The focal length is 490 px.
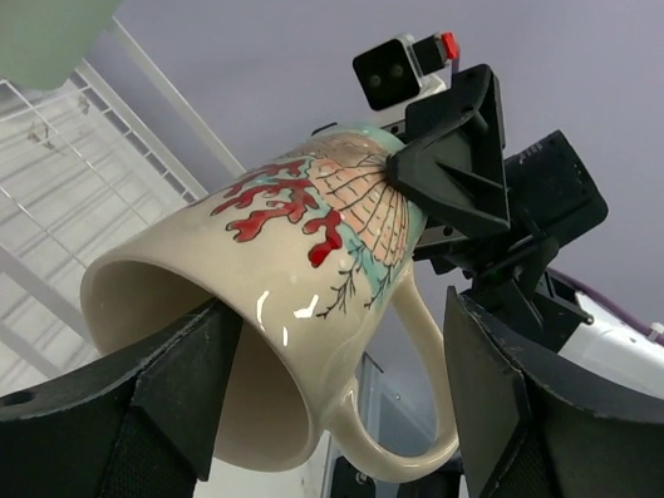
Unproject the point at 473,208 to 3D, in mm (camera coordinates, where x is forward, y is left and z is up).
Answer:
(232, -68, 19)

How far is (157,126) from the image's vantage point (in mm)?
598

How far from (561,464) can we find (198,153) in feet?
1.94

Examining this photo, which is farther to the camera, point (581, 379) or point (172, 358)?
point (172, 358)

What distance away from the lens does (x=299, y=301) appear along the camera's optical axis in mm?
139

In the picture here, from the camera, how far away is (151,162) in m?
0.57

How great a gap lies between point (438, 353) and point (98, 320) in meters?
0.12

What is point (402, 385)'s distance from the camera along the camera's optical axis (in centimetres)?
78.5

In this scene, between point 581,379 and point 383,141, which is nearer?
point 581,379

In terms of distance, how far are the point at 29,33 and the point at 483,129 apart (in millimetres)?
346

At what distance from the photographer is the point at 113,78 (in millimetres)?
574

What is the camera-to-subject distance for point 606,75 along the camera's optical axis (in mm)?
506

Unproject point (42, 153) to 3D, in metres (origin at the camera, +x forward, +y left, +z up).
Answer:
(0.454, 0.261, 0.086)

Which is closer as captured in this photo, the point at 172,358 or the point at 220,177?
the point at 172,358

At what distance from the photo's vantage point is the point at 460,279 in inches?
26.19

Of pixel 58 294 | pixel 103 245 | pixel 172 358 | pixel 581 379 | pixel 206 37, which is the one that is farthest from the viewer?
pixel 206 37

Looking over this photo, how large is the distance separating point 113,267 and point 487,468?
0.400 feet

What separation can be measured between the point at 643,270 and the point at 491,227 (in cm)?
50.8

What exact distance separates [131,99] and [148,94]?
0.076ft

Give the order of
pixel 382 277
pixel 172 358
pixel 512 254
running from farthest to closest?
pixel 512 254
pixel 382 277
pixel 172 358

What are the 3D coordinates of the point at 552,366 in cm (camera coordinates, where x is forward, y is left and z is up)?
(9.3, -4.3, -2.3)

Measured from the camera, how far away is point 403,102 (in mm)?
335

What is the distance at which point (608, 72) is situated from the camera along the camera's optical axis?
503 millimetres
